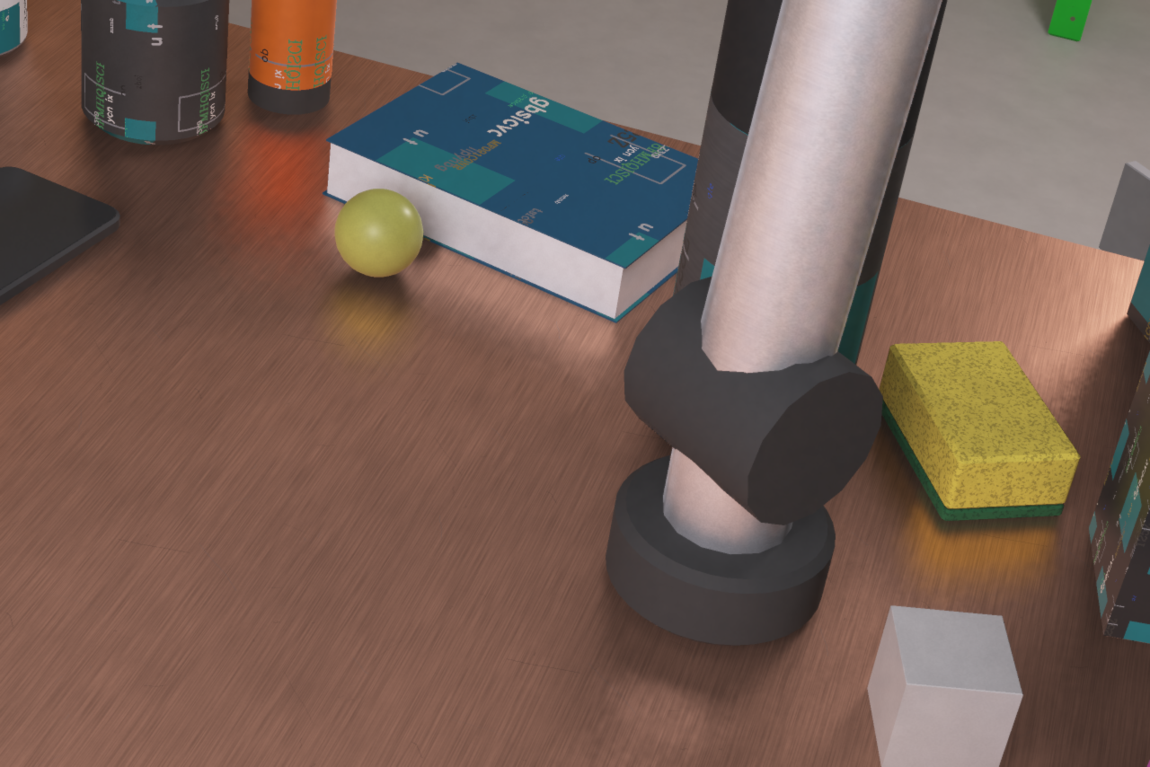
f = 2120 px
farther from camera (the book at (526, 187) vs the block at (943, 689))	The book.
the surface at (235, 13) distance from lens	2.62m.
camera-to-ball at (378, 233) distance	1.01m.
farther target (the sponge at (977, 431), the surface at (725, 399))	The sponge at (977, 431).
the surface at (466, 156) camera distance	1.08m.
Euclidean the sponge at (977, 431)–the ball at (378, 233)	0.29m.
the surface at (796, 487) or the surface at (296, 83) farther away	The surface at (296, 83).
